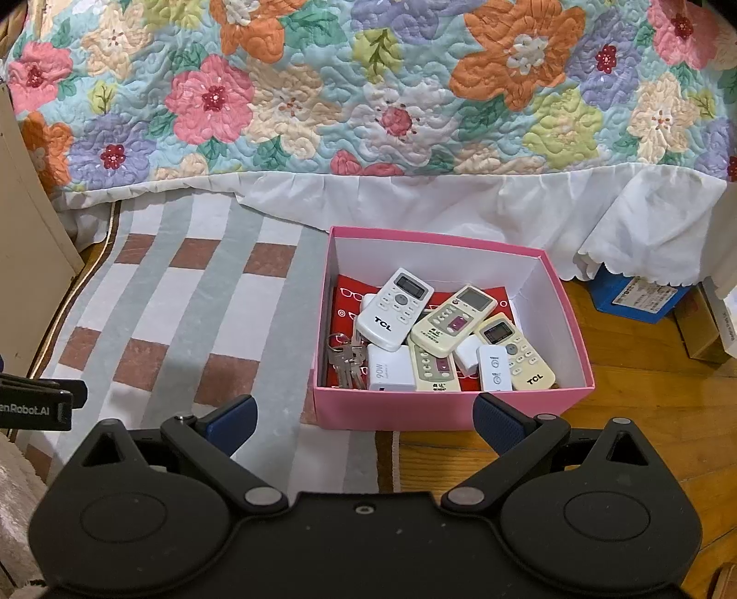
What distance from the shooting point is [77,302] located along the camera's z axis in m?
0.43

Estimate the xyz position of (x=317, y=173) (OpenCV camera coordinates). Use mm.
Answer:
(-69, -216, 469)

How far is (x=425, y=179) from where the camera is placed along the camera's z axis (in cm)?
44.5

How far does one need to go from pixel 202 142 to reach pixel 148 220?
18.4 cm

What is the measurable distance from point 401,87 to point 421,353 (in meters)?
0.31

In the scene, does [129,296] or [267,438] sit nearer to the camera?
[267,438]

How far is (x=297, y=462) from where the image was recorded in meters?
0.34

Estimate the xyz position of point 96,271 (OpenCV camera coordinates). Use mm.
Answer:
(-477, -87, 472)

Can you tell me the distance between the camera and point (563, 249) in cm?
47.3

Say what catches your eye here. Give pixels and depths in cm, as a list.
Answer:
- white TCL remote [394, 309]: 39.0 cm
- blue box [636, 295]: 45.4 cm
- wooden floor [645, 415]: 39.5 cm
- pink box [442, 410]: 31.2 cm
- floral quilt [369, 92]: 34.3 cm

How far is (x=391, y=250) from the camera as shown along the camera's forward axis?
41.7 cm

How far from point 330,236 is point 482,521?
0.36 metres

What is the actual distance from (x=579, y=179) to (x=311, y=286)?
0.43 metres

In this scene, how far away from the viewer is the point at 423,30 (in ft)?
0.83

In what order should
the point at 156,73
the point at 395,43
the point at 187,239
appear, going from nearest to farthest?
the point at 395,43 → the point at 156,73 → the point at 187,239

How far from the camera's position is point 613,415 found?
39.5 cm

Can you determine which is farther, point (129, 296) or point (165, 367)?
point (129, 296)

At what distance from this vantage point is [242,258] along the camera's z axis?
0.50 meters
